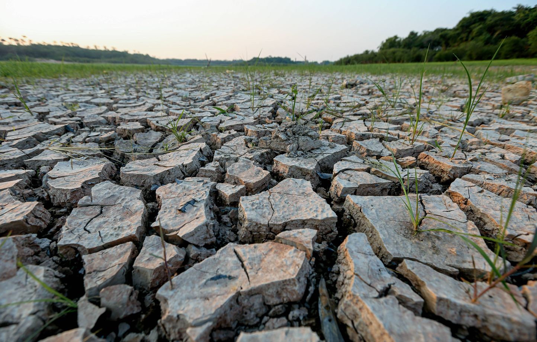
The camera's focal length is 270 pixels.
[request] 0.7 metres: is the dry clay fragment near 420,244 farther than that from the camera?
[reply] no
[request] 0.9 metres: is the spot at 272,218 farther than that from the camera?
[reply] no
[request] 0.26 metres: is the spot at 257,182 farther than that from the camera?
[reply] yes
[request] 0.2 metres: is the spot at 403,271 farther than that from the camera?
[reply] yes
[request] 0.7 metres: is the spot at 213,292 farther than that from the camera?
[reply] no
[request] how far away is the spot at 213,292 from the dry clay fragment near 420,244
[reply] roughly 11.7 inches
